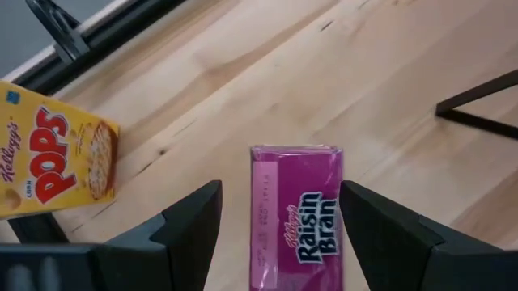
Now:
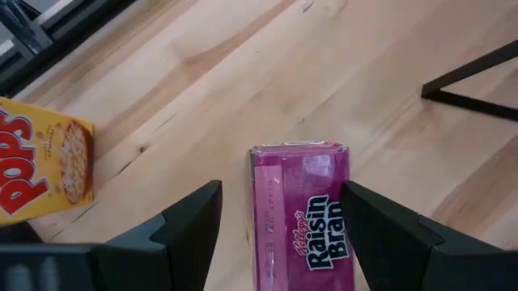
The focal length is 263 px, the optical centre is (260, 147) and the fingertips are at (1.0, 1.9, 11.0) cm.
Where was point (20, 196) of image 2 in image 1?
[52, 188]
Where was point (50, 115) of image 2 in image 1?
[83, 115]
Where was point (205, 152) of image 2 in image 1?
[221, 157]
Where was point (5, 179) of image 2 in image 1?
[41, 170]
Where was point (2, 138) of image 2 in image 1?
[42, 133]
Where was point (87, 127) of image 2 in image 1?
[113, 128]
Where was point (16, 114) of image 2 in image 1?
[55, 112]
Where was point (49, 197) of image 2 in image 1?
[77, 191]
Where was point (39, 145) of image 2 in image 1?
[72, 142]
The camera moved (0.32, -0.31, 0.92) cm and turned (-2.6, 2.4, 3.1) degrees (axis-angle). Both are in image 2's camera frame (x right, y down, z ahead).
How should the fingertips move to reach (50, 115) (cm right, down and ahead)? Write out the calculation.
In image 1: (83, 115)
Lens distortion: small
Without the rotation = (83, 115) rotated by (2.6, -2.4, -3.1) degrees = (64, 112)
Shift in x = 64 - 50 = 14 px
Pixels from centre = 64 - 260 = -196 px
Depth = (focal length · move right - pixels from centre · move ahead) / shift = (263 · 0.32 - (-196) · 0.92) / 14 = (84.16 - (-180.32)) / 14 = 264.48 / 14 = 18.9 cm
Right of the camera ≈ -15.3 cm
Down from the camera ≈ -2.3 cm
Offset = (right, down, depth) - fingertips = (-15.3, -2.3, 18.9) - (1.0, 1.9, 11.0) = (-16.3, -4.2, 7.9) cm
Would closing now pinch that exact spot? no
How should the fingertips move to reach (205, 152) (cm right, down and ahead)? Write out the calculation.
In image 1: (221, 157)
Lens distortion: small
Without the rotation = (221, 157) rotated by (2.6, -2.4, -3.1) degrees = (210, 147)
Shift in x = 210 - 205 = 5 px, too small to triangulate
Depth ≈ 23.2 cm
Right of the camera = (x - centre x) · depth / focal length = (205 - 260) · 23.2 / 263 = -4.9 cm
Down from the camera = (y - centre y) · depth / focal length = (152 - 147) · 23.2 / 263 = 0.4 cm
Offset = (right, down, depth) - fingertips = (-4.9, 0.4, 23.2) - (1.0, 1.9, 11.0) = (-5.9, -1.5, 12.2) cm
Would closing now pinch that exact spot? no
